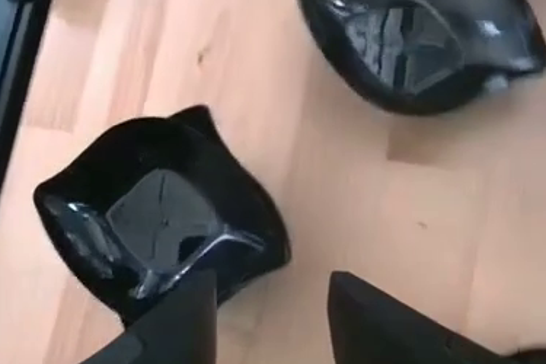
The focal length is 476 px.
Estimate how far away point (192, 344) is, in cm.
7.4
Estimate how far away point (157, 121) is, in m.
0.207
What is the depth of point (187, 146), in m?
0.211
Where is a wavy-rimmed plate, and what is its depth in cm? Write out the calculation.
Pixel: (163, 231)
Edges: (76, 277), (242, 166)
Size in the image = √((242 - 76)² + (277 - 166)²) = 200 px
Physical size ≈ 9.2 cm
Distance = focal length · physical size / size in the image = 476 · 9.2 / 200 = 21.9 cm
